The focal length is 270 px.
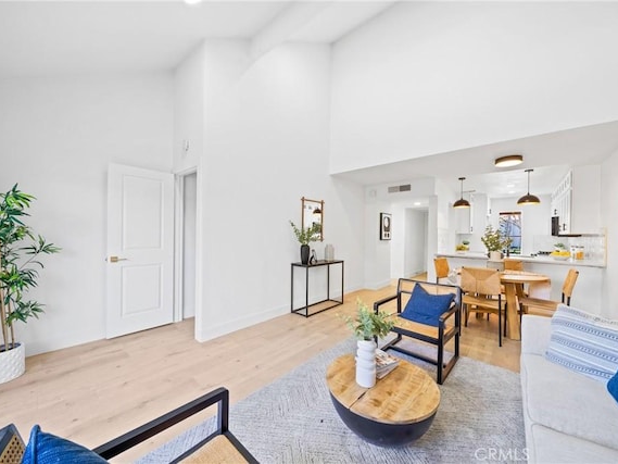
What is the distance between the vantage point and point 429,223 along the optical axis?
5.48 metres

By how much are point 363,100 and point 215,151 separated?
256 cm

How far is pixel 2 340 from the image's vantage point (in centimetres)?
255

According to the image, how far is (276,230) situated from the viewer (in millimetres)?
4020

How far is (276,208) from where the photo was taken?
4024 millimetres

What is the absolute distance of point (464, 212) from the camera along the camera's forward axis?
7.97 metres

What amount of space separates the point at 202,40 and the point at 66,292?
3197 mm

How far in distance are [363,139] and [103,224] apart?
374cm

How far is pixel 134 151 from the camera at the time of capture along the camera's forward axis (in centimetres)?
336

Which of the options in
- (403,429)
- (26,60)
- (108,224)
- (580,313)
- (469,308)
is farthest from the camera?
(469,308)

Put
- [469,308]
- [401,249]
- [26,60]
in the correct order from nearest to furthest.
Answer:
[26,60] → [469,308] → [401,249]

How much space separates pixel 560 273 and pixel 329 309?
3482 mm

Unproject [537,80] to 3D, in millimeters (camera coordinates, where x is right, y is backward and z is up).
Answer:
(2375, -2847, 1574)

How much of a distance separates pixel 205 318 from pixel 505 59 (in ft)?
14.7

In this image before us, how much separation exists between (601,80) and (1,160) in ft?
18.5

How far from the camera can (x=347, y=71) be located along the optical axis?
4599 mm

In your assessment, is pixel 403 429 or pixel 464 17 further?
pixel 464 17

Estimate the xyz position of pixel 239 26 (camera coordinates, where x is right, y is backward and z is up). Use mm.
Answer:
(-793, -3081, 2333)

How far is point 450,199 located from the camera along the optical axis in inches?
265

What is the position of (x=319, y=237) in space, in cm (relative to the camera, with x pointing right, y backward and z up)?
(18, -457, -9)

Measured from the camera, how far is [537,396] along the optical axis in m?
1.47

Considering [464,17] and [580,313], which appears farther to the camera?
[464,17]

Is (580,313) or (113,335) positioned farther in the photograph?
(113,335)
